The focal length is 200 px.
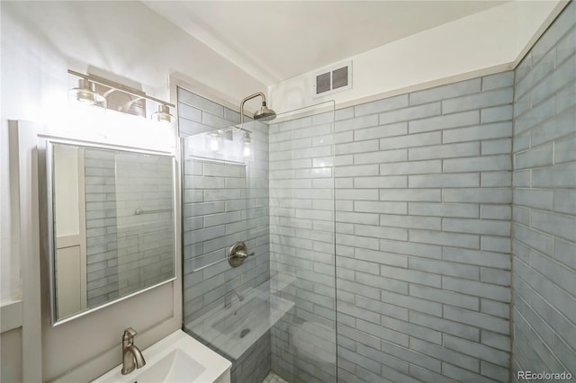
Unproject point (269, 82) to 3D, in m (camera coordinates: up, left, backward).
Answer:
(1.01, 0.17, -1.81)

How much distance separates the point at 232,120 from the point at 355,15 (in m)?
1.02

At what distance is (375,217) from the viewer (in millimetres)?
1372

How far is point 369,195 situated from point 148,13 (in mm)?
1676

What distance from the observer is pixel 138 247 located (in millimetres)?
995

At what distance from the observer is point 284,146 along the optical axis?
1.30 metres

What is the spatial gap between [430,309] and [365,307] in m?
0.39

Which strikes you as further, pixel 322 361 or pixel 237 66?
pixel 237 66

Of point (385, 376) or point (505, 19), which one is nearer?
point (505, 19)

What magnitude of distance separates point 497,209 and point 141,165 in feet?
6.16

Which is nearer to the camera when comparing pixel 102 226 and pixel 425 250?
pixel 102 226

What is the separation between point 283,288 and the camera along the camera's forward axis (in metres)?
1.34

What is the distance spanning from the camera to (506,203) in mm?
1026

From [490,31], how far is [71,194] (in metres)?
2.16

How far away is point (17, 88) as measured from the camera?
2.25 ft

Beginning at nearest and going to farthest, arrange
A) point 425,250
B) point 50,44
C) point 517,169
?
point 50,44, point 517,169, point 425,250

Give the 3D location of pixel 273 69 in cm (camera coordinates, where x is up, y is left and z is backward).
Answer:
(102, 12, -164)

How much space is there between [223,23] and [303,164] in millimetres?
972

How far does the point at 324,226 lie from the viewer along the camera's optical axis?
1273 mm

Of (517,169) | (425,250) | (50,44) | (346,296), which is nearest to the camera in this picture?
(50,44)

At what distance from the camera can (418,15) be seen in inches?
44.1

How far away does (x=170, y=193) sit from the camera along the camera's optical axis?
1127 millimetres

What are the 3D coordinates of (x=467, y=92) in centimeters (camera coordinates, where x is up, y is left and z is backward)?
(56, -101, -111)
